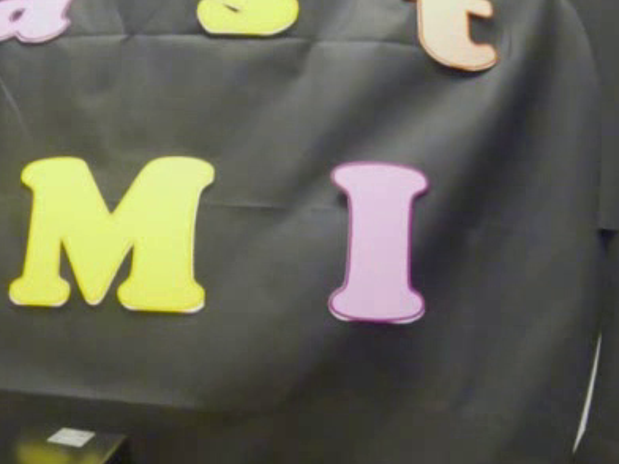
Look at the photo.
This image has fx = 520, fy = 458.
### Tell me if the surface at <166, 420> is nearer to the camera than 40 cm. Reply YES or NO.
NO

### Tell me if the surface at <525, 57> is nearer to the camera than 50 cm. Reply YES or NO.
NO

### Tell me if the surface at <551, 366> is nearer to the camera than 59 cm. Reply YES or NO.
NO

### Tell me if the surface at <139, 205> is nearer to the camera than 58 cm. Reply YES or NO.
NO

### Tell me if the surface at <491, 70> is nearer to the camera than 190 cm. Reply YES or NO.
YES

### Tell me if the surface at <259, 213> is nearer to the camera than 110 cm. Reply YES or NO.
YES

